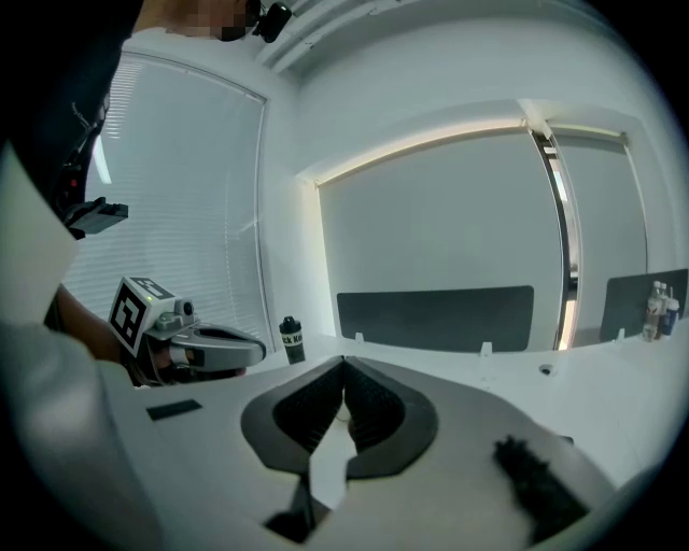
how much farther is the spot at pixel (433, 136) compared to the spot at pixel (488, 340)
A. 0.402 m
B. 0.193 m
B

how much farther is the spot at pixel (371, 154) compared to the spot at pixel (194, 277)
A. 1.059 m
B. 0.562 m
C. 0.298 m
C

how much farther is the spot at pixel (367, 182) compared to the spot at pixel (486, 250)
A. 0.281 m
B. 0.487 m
A

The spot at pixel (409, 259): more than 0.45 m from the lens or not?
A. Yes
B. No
A

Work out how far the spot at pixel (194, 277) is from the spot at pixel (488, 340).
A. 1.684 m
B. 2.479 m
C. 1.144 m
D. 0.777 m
C

